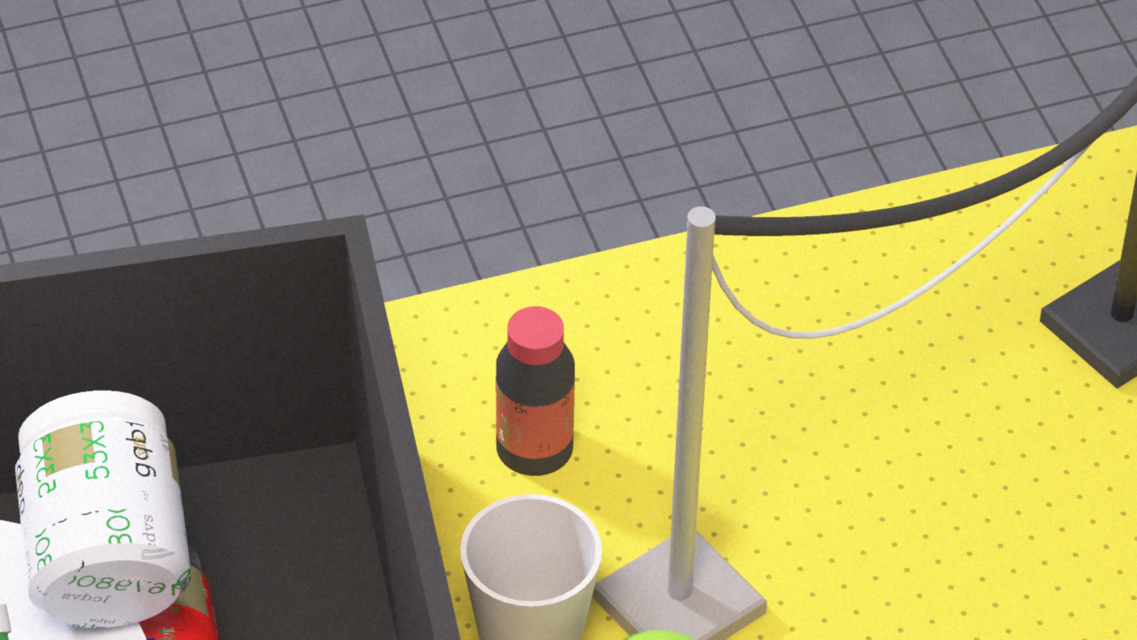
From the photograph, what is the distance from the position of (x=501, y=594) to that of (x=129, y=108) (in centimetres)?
147.7

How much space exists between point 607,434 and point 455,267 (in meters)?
1.18

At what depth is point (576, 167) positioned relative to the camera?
10.729 feet

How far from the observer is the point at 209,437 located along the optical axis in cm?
198.1

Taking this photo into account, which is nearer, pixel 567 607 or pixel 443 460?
pixel 567 607

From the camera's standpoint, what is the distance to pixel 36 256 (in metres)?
3.19

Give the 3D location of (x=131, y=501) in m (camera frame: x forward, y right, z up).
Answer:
(1.756, -0.208, -0.086)

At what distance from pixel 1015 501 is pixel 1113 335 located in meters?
0.12

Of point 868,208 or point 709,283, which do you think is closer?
point 709,283

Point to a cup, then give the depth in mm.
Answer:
(530, 568), 1914 mm

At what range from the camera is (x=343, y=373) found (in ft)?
6.45

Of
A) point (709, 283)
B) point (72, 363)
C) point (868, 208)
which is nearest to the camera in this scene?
point (709, 283)

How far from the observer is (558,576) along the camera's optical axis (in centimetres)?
191.2

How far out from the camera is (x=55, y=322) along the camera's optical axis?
1.89 meters

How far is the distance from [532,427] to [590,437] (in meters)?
0.06

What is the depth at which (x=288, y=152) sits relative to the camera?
327.8cm

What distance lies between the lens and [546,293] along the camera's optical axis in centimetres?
208.6

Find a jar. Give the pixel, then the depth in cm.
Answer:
(101, 510), 175.0 cm

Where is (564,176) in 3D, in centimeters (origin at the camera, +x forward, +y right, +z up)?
(326.3, -0.4, 12.7)
